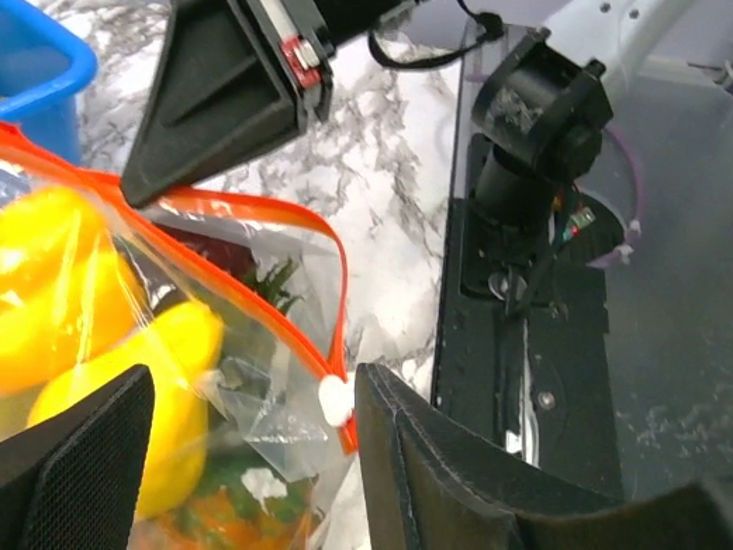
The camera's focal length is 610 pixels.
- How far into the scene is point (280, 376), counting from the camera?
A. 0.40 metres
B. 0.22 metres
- B. 0.22 metres
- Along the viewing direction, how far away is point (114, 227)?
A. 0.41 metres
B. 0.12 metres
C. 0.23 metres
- C. 0.23 metres
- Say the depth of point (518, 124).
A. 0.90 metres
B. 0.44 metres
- B. 0.44 metres
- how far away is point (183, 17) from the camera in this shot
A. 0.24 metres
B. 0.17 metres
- A. 0.24 metres
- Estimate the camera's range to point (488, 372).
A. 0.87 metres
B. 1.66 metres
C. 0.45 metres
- C. 0.45 metres
